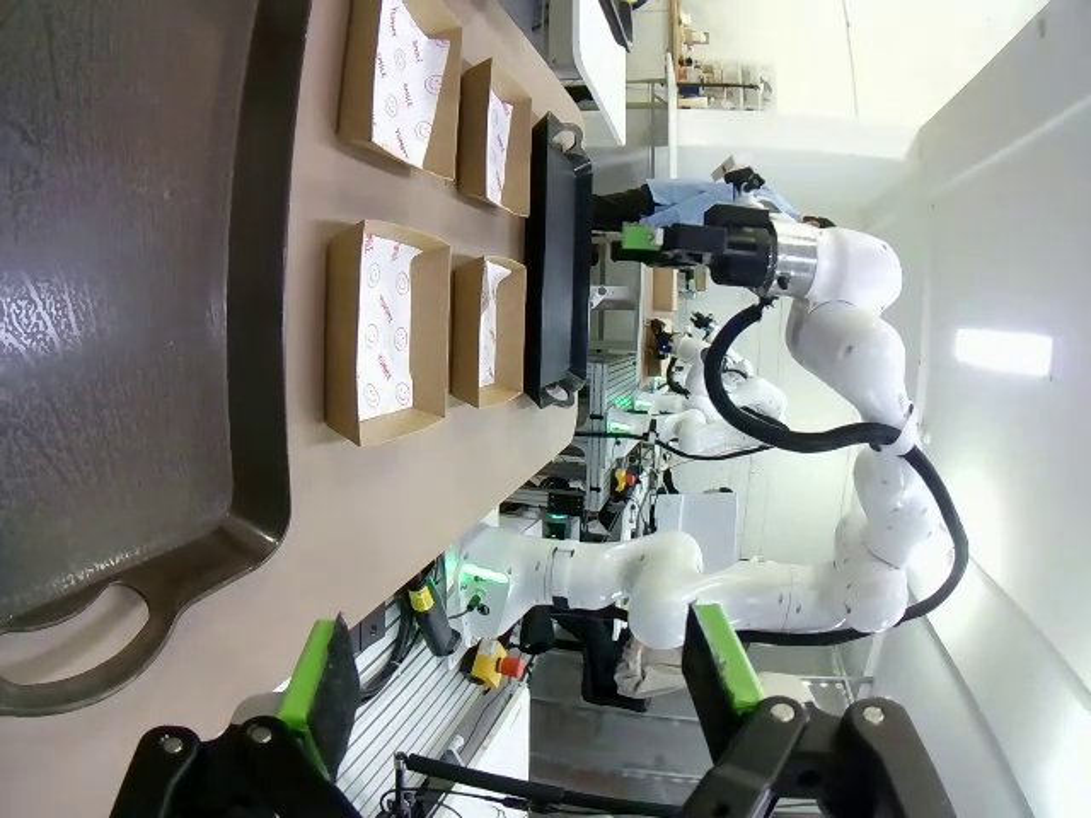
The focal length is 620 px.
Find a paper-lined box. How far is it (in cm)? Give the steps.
Pixel: (377, 404)
Edges: (385, 441), (389, 224)
Apparent size = sqrt((389 - 385)^2 + (441 - 224)^2) = 217 px
True size ≈ 15.7 cm
Depth = focal length * true size / apparent size = 620 * 15.7 / 217 = 44.9 cm
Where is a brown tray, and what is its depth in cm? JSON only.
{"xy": [149, 111], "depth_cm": 22.0}
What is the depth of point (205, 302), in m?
0.28
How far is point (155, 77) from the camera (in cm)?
21.8
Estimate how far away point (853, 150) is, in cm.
366.1
